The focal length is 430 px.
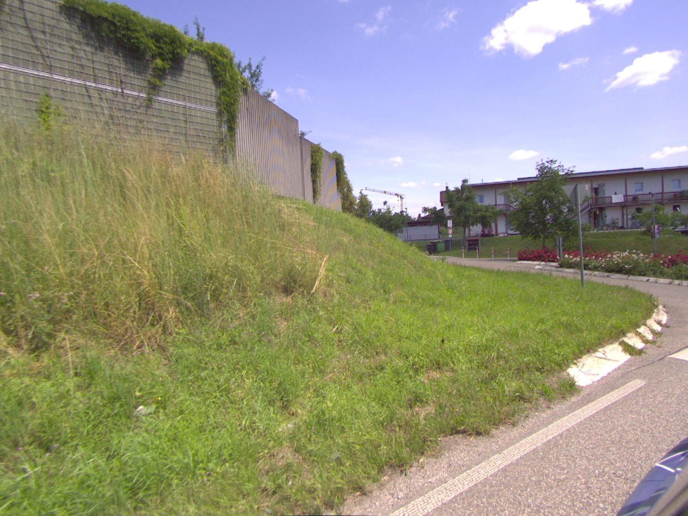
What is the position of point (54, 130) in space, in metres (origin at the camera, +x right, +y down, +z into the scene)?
(-4.51, -1.90, 6.45)

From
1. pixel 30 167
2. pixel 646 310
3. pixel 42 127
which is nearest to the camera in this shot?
pixel 30 167

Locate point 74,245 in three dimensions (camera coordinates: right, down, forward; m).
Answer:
(-2.79, -0.13, 4.31)

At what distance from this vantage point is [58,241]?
440 centimetres

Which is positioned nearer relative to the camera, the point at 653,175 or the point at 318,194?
the point at 318,194

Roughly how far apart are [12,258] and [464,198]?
45.1 meters

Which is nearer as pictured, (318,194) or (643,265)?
(318,194)

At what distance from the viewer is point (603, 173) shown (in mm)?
51893

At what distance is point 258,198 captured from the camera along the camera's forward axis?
7.81 m

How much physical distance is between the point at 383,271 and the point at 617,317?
407 centimetres

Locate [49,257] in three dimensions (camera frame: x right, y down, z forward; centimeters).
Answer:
(-279, 0, 394)

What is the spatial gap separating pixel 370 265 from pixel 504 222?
51614 mm

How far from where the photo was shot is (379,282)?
8036 millimetres

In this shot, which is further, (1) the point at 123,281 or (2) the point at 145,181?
(2) the point at 145,181

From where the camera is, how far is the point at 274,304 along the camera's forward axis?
5681 mm

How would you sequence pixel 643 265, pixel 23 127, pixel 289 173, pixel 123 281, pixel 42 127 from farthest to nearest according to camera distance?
1. pixel 643 265
2. pixel 289 173
3. pixel 23 127
4. pixel 42 127
5. pixel 123 281

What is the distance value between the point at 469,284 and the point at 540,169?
90.8ft

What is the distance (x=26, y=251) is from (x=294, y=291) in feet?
10.5

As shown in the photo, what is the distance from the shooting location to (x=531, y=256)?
32.7 meters

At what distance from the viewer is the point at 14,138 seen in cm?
575

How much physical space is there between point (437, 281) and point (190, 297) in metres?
6.35

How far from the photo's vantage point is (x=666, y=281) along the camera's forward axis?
62.4 feet

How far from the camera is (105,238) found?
4572 millimetres
